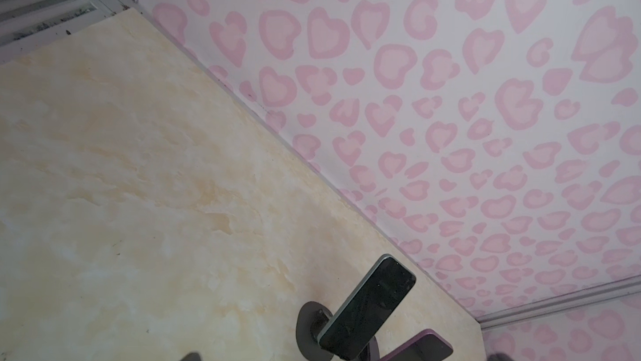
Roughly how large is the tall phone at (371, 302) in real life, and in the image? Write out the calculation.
Physical span ≈ 14.5 cm
Edges: (331, 352), (402, 265)
Span in the image = √((402 − 331)² + (352 − 265)²) = 112 px
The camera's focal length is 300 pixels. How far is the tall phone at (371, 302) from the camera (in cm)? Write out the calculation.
Depth = focal length × physical span / span in the image = 300 × 14.5 / 112 = 38.8 cm
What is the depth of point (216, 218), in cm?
41.3
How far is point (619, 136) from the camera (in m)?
0.541
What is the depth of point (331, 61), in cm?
51.3
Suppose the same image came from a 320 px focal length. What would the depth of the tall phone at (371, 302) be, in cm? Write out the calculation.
Depth = focal length × physical span / span in the image = 320 × 14.5 / 112 = 41.4 cm
